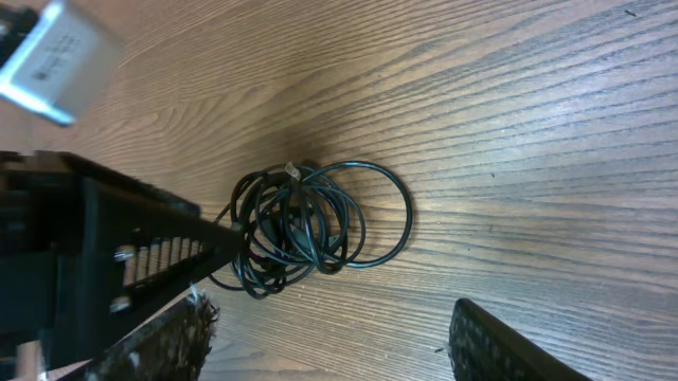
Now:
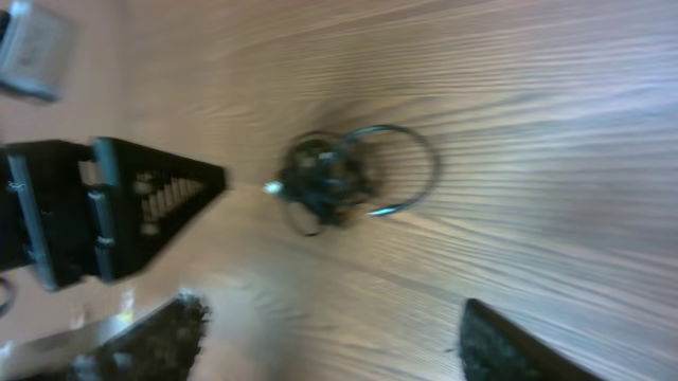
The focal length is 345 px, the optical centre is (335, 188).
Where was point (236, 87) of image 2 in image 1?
[137, 97]
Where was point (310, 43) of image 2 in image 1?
[206, 36]
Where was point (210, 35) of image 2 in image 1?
hidden
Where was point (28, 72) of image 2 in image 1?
moved
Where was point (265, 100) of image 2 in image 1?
[167, 105]
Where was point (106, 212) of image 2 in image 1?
moved
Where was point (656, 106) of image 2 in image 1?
[550, 34]
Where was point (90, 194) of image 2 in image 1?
moved
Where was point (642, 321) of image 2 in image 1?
[579, 277]
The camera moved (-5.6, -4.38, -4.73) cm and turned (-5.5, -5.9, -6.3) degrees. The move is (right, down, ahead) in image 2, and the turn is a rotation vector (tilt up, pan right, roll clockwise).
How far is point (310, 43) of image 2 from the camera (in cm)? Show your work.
Match in image 1: (206, 36)
Lens distortion: small
With the camera's turn undone = (206, 36) rotated by (5.5, 5.9, 6.3) degrees = (259, -12)
Disparity in y = -12 − 43 = -55 px
Pixels from centre = -12 − 188 = -200 px
Depth = (focal length × move down − pixels from centre × move ahead) ÷ disparity = (345 × (-4.38) − (-200) × (-4.73)) ÷ (-55) = (-1511.1 − 946) ÷ (-55) = -2457.1 ÷ (-55) = 44.7 cm
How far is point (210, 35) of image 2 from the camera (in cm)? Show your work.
Match in image 1: hidden, so can't triangulate
Depth ≈ 58.3 cm
